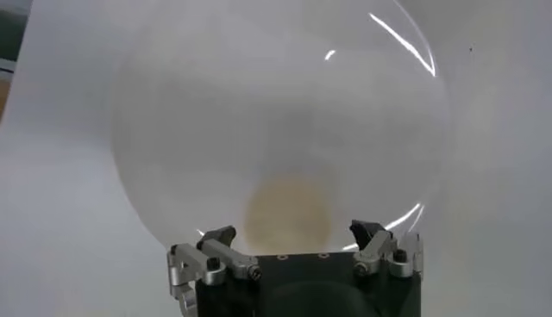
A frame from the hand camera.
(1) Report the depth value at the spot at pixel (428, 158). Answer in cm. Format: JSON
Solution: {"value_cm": 29.5}
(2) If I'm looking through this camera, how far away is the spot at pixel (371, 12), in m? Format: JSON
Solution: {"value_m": 0.280}
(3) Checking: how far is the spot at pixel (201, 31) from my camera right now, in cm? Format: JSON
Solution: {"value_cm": 26.2}
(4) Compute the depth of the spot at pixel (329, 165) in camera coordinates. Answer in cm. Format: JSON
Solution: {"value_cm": 28.4}
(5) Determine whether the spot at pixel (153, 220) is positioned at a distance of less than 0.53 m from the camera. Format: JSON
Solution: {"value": true}
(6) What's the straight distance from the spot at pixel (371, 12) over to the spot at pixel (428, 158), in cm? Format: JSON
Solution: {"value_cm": 15.9}
